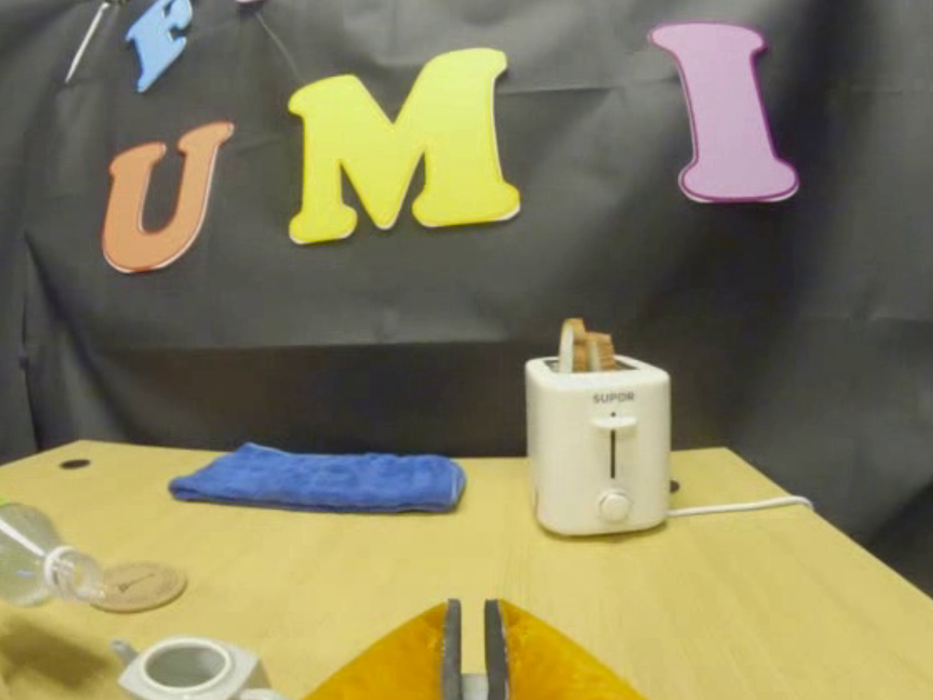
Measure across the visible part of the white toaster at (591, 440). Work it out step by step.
True span ≈ 12.5 cm
Edges: (528, 440), (668, 440)
Span in the image = 668 - 528 = 140 px
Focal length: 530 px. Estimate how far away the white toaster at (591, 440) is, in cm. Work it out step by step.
Depth = focal length * true span / span in the image = 530 * 12.5 / 140 = 47.3 cm
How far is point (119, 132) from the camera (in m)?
0.835
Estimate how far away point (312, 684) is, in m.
0.246
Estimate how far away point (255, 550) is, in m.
0.434
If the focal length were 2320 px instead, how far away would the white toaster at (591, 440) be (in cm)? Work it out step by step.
Depth = focal length * true span / span in the image = 2320 * 12.5 / 140 = 207.1 cm
